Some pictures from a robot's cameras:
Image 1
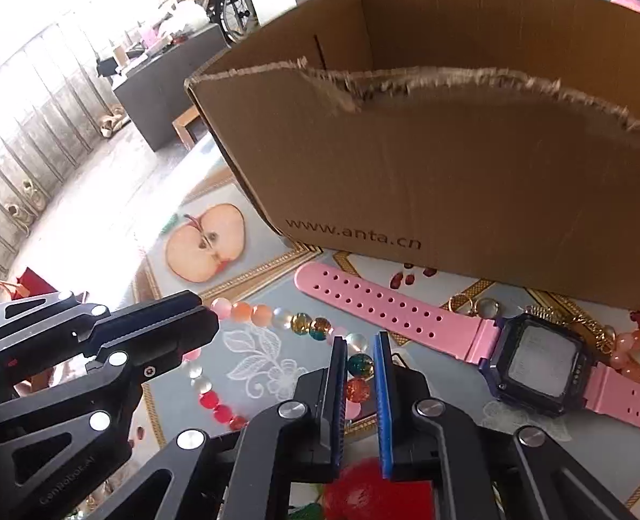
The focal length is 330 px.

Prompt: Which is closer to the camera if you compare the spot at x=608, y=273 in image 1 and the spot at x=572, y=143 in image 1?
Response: The spot at x=572, y=143 in image 1.

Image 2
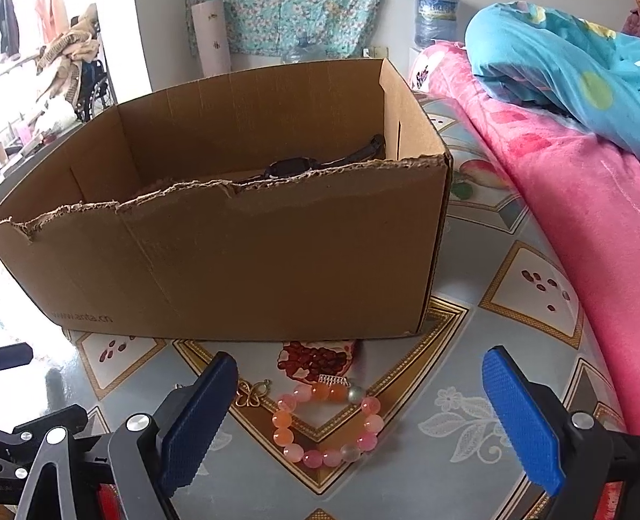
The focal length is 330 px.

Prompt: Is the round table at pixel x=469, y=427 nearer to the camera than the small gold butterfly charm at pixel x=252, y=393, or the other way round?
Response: The round table.

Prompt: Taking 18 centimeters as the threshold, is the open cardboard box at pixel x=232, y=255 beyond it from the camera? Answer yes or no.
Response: No.

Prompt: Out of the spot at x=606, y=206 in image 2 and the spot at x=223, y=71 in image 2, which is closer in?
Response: The spot at x=606, y=206 in image 2.

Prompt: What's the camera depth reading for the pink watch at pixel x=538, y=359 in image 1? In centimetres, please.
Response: 11.4 centimeters.

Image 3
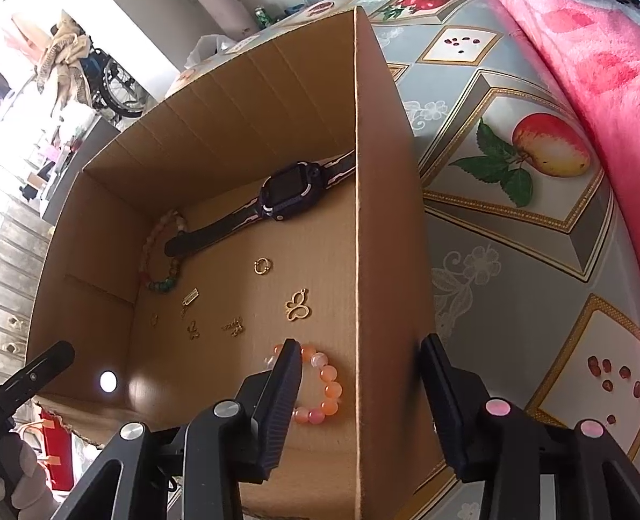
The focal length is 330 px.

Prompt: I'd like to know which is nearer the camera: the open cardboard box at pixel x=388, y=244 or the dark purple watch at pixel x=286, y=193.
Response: The open cardboard box.

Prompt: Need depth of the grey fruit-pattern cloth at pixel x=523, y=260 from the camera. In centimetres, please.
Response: 14.9 centimeters.

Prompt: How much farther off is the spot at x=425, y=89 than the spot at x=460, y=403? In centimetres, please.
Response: 16.4 centimeters.

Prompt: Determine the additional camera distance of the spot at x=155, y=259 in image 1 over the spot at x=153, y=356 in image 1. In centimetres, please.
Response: 11.7 centimeters.

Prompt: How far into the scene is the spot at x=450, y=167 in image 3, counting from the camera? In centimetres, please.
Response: 19.9 centimeters.

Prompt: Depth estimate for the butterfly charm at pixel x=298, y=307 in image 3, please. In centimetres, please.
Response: 21.4 centimeters.

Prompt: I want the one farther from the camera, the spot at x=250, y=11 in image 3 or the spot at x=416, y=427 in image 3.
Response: The spot at x=250, y=11 in image 3.

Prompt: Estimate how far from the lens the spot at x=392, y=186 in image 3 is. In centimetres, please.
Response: 12.7 centimeters.

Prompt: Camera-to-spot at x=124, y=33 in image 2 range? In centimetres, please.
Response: 123.8 centimeters.

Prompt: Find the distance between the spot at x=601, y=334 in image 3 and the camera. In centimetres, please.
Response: 11.0 centimeters.

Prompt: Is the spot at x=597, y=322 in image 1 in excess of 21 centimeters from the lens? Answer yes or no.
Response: No.

